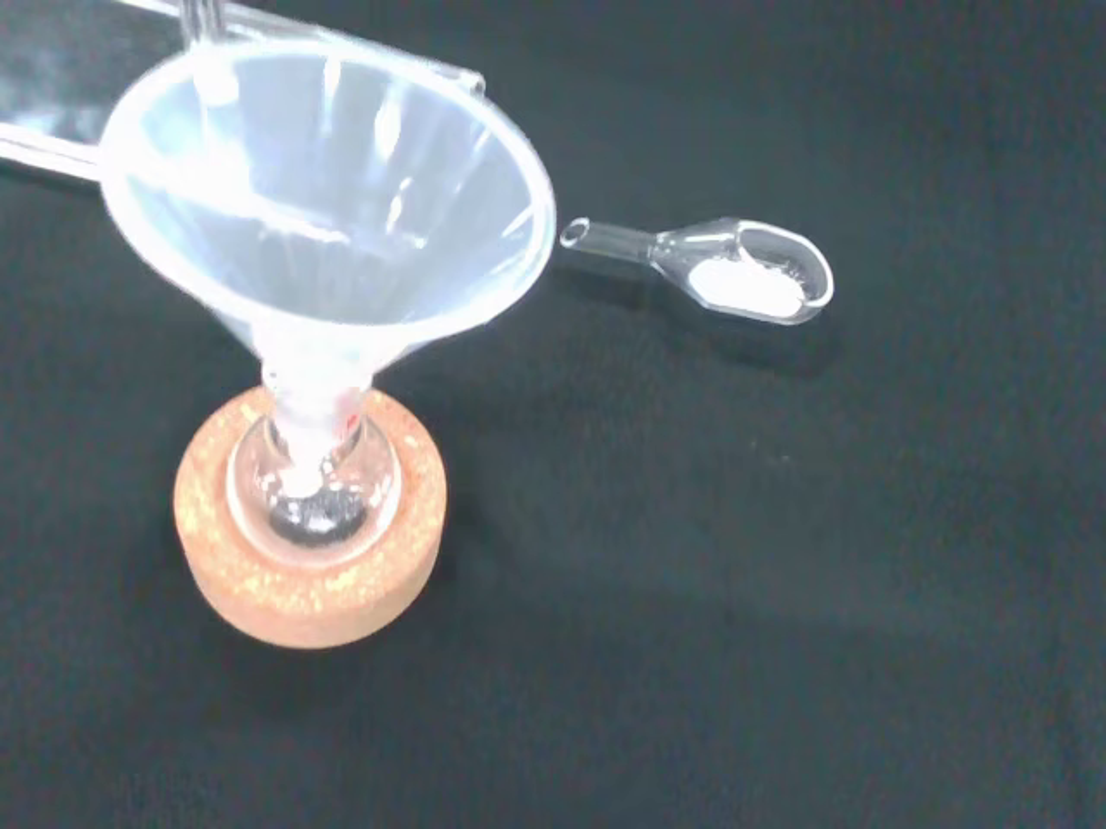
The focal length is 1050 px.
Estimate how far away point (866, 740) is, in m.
0.340
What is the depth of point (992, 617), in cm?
36.9
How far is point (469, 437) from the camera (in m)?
0.369
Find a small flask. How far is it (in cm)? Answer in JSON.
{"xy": [311, 494], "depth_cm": 30.1}
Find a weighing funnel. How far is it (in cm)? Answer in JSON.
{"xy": [745, 272], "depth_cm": 41.5}
